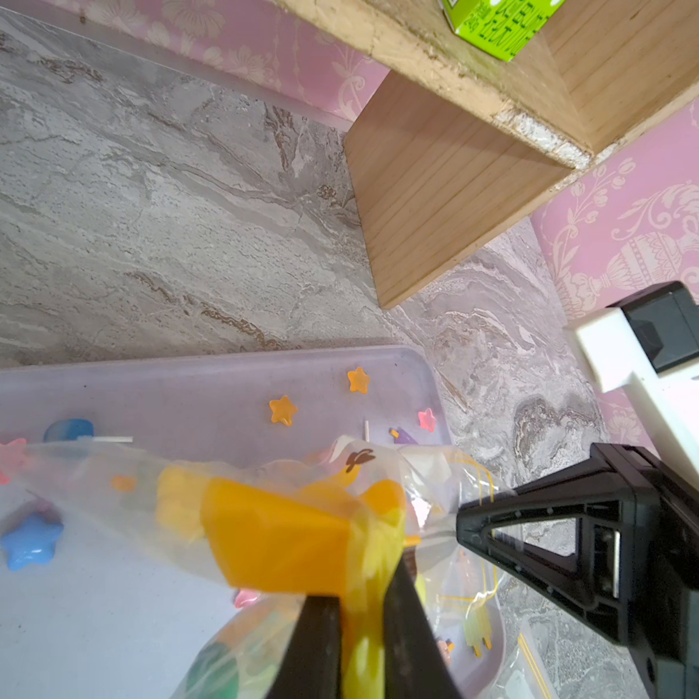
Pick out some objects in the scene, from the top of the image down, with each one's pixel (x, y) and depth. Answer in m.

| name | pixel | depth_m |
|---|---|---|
| orange star | [359, 380] | 0.341 |
| orange star | [283, 410] | 0.293 |

